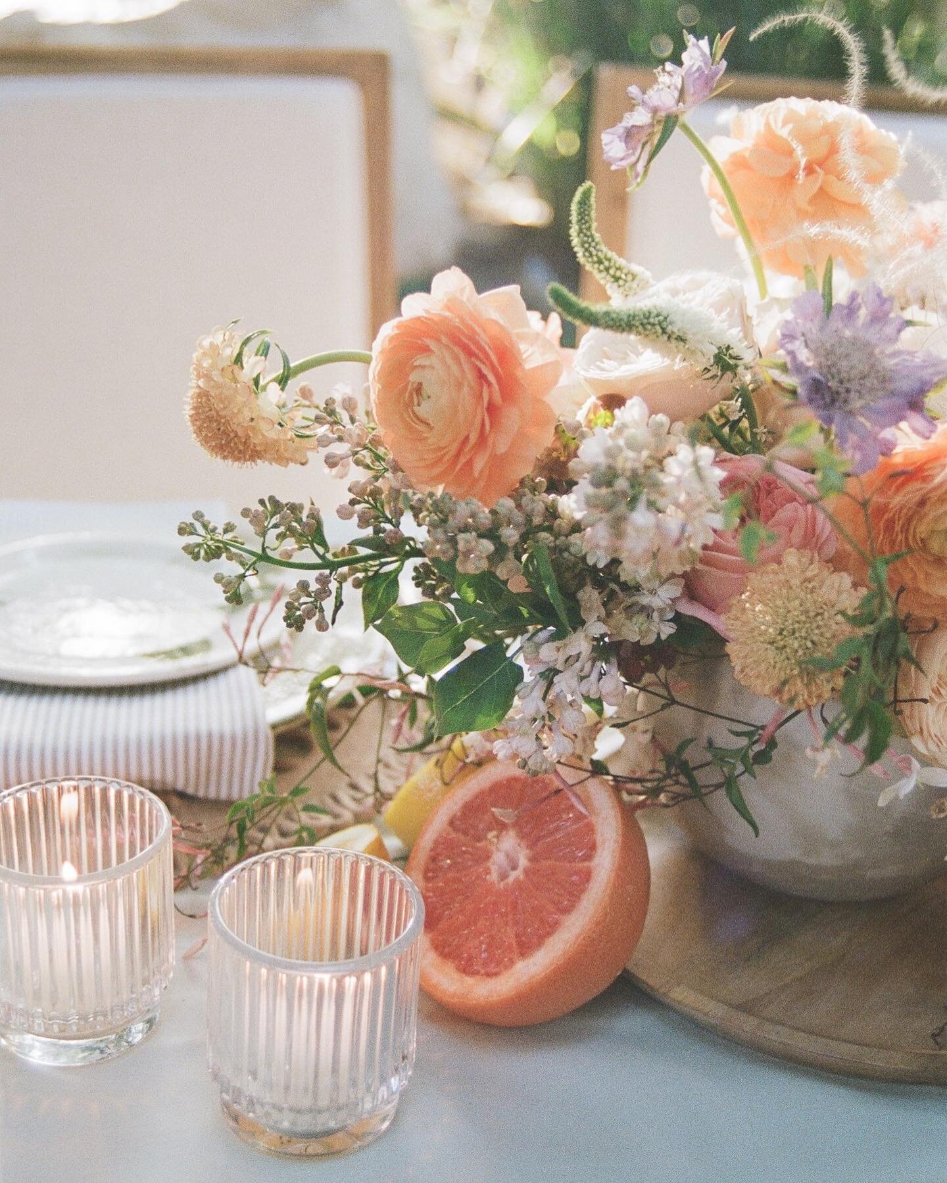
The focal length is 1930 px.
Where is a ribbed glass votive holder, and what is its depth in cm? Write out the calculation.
Location: (312, 996)
Edges: (304, 1153), (321, 847)
Size in pixels = √((321 − 304)² + (1153 − 847)²) = 306 px
Actual size ≈ 10.2 cm
Depth = focal length × actual size / size in pixels = 1930 × 10.2 / 306 = 64.3 cm
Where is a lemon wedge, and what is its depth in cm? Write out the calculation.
Location: (426, 792)
Edges: (393, 832), (464, 746)
Size in pixels = √((464 − 393)² + (832 − 746)²) = 112 px
Actual size ≈ 4.5 cm
Depth = focal length × actual size / size in pixels = 1930 × 4.5 / 112 = 77.5 cm
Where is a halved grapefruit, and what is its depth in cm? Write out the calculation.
Location: (528, 894)
Edges: (488, 1022), (561, 781)
Size in pixels = √((561 − 488)² + (1022 − 781)²) = 252 px
Actual size ≈ 9.3 cm
Depth = focal length × actual size / size in pixels = 1930 × 9.3 / 252 = 71.2 cm
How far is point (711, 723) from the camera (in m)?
0.72
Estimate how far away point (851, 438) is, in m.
0.59
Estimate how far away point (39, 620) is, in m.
0.89
